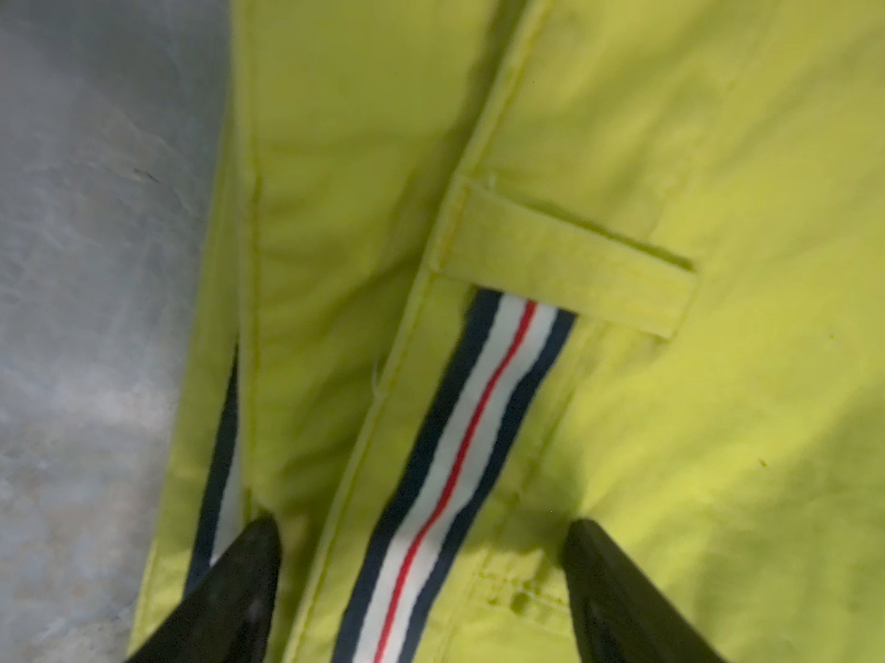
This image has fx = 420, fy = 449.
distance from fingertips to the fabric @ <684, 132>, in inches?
3.7
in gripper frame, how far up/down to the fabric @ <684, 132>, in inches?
up by 3.1
